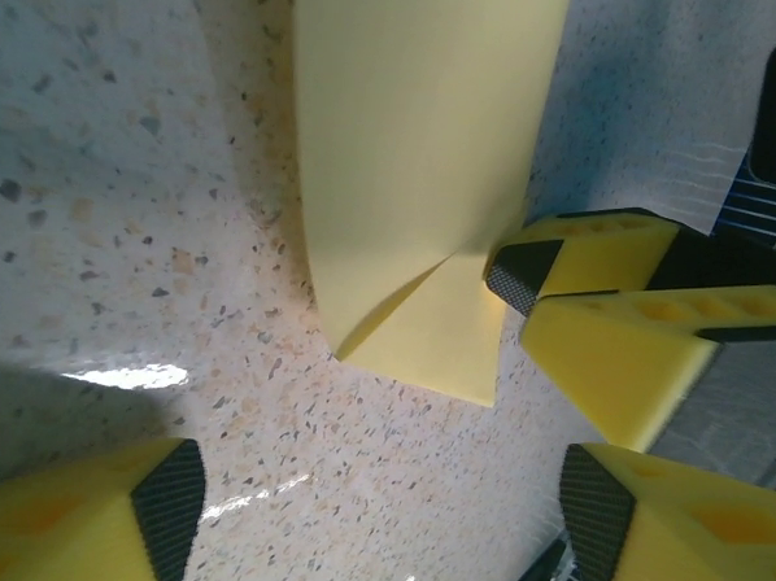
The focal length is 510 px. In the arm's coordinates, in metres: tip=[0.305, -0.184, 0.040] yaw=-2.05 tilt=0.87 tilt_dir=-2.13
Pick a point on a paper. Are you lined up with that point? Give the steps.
Paper: at (427, 164)
Going straight down, the gripper lands at: (272, 387)
Gap right in the picture: about 0.051 m
Gap up in the picture: about 0.039 m
Picture right, in the arm's axes = (cos(yaw), sin(yaw)) = (cos(-2.05), sin(-2.05)) = (-0.461, -0.887)
Picture up, in the arm's axes = (-sin(yaw), cos(yaw)) = (0.887, -0.461)
Move = gap right * picture right + gap up * picture up = 0.051 * (-0.461, -0.887) + 0.039 * (0.887, -0.461) = (0.011, -0.063) m
Target = tip + move = (0.305, -0.184) + (0.011, -0.063) = (0.316, -0.247) m
Distance to move = sqrt(0.011^2 + (-0.063)^2) = 0.064 m
Lined up (within 0.02 m)? 0.064 >= 0.02, so no
